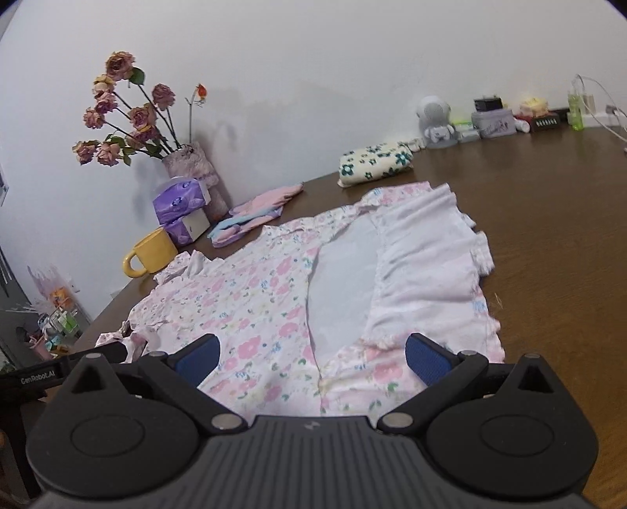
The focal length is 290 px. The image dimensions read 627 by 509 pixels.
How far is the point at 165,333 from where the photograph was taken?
1.097ft

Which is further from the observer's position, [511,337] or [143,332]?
[143,332]

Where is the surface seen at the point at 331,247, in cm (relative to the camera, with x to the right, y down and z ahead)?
(2.2, -2.2, 35.6)

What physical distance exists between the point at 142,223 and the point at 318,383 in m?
1.088

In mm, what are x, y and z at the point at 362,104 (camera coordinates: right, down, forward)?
(127, -419, 672)

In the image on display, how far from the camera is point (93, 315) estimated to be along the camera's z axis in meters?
1.454

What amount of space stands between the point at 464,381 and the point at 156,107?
0.826 meters

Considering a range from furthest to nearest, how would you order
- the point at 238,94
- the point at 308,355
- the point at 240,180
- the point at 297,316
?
the point at 240,180
the point at 238,94
the point at 297,316
the point at 308,355

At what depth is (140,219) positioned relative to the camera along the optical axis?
0.992 meters

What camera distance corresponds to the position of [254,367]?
0.743 ft

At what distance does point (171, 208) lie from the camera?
65.4cm

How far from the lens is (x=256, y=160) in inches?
31.63

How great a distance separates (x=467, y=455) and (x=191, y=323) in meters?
0.352

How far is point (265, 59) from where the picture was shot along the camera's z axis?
2.099ft

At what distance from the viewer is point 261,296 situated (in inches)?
12.88

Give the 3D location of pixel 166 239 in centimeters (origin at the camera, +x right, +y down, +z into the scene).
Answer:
(-34.9, -6.3, 63.4)

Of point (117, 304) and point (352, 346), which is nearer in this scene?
point (352, 346)

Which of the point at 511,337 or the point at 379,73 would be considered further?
the point at 379,73

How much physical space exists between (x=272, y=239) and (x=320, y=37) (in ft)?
1.859

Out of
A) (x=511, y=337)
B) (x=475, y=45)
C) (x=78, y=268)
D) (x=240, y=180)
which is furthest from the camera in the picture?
(x=78, y=268)

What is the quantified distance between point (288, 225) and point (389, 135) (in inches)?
17.04

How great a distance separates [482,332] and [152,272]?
0.677 meters

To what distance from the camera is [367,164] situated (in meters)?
0.541
